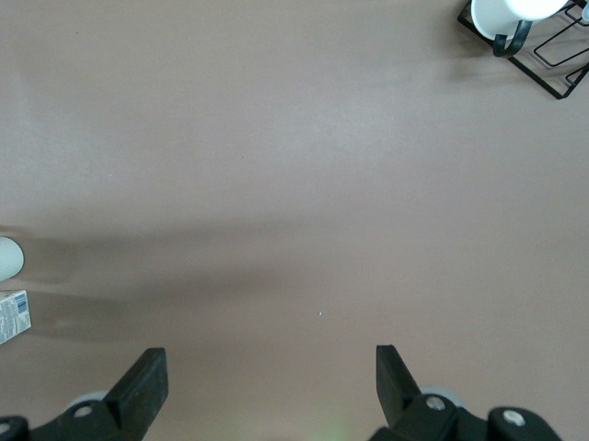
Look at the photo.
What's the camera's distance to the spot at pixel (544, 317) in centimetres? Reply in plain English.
Maybe 64.6 cm.
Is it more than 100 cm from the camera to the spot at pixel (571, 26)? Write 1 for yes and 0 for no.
0
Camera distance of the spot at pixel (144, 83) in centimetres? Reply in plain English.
I'd say 58.2 cm.
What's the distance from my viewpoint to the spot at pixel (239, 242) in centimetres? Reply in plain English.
Looks like 62.3 cm.
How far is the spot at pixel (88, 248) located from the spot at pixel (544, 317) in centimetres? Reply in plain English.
They're about 83.1 cm apart.
